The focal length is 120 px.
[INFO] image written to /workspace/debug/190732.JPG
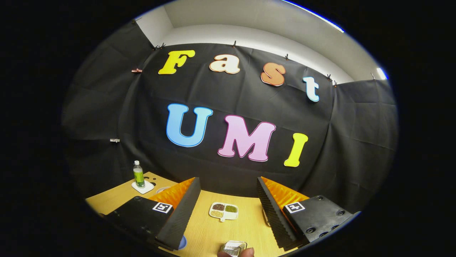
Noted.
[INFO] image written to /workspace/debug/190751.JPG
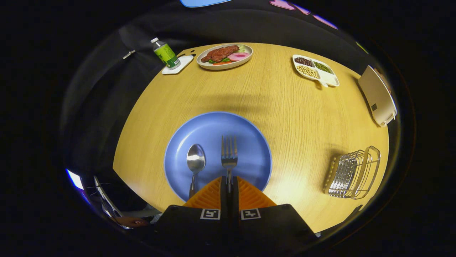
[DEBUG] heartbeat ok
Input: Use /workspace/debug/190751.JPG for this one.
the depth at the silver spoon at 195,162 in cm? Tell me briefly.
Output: Approximately 21.2 centimeters.
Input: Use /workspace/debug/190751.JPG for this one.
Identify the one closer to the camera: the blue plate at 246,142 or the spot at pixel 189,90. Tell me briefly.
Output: Closer: the blue plate at 246,142
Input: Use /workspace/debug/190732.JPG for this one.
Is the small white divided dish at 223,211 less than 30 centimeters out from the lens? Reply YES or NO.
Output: NO
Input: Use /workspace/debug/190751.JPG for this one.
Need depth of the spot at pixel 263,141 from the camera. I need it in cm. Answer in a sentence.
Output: That's 19.1 centimeters.
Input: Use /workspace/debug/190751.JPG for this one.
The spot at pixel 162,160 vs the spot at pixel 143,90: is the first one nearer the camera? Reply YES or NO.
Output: YES
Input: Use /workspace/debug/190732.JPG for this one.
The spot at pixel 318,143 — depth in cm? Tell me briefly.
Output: About 76.0 centimeters from the camera.
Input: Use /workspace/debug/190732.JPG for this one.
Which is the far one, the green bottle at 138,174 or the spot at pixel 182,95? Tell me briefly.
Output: the spot at pixel 182,95
